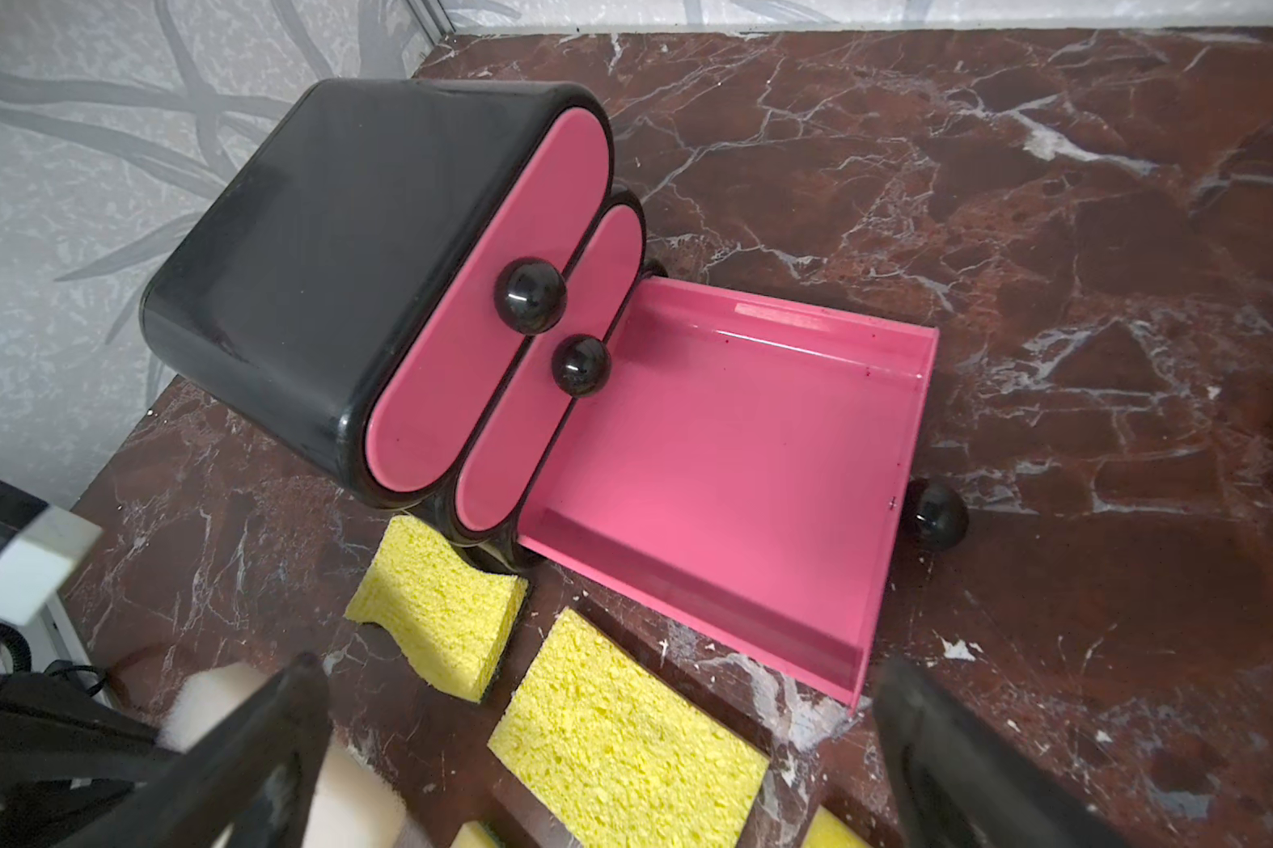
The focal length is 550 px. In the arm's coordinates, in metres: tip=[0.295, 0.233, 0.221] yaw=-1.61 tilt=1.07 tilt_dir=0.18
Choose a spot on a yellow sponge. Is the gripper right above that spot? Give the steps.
Yellow sponge: at (632, 765)
Spot straight below the gripper: (761, 719)
Offset right in the image ≈ -0.060 m
Offset up in the image ≈ -0.018 m
Image right, in the arm's axes = (cos(yaw), sin(yaw)) = (cos(-1.61), sin(-1.61)) = (-0.039, -0.999)
Image up, in the arm's axes = (-sin(yaw), cos(yaw)) = (0.999, -0.039)
Move = offset right · image right + offset up · image up = -0.060 · (-0.039, -0.999) + (-0.018) · (0.999, -0.039) = (-0.016, 0.061) m
Target = tip + move = (0.295, 0.233) + (-0.016, 0.061) = (0.279, 0.294) m
Distance to move = √((-0.016)² + 0.061²) = 0.063 m
Lined up (within 0.02 m)? 0.063 ≥ 0.02, so no
